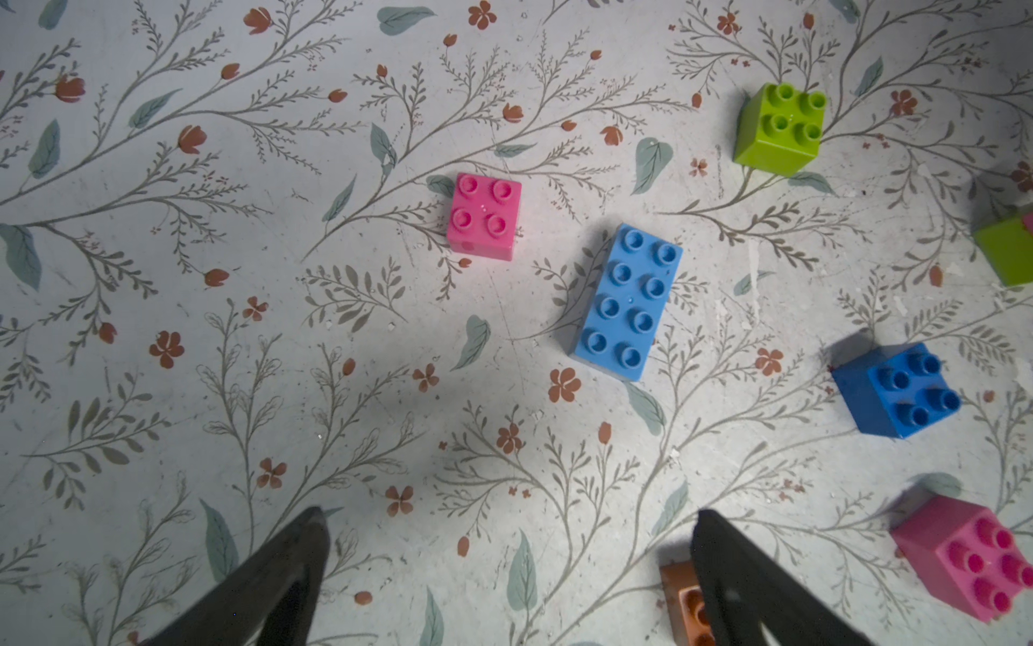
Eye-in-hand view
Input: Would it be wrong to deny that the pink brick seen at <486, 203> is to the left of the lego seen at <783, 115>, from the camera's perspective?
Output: yes
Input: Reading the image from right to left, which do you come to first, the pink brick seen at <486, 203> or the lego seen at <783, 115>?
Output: the lego
